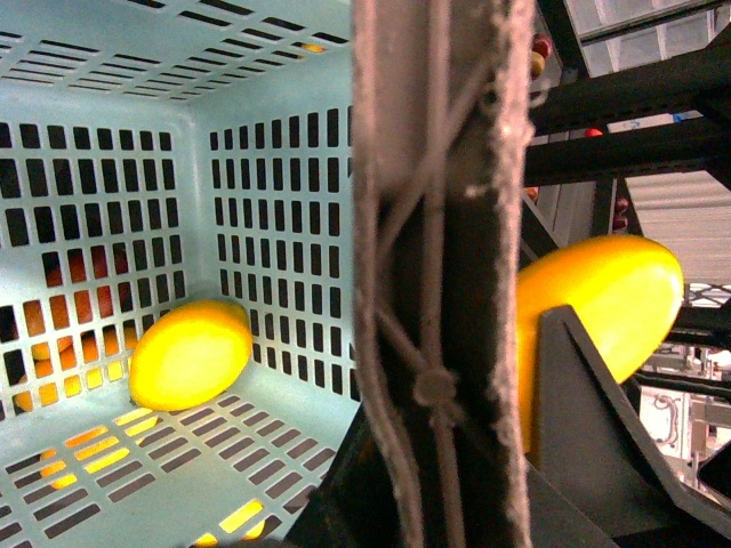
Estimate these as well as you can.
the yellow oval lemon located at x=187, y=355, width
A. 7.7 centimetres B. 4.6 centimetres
A
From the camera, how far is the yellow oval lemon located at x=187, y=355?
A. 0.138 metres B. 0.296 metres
B
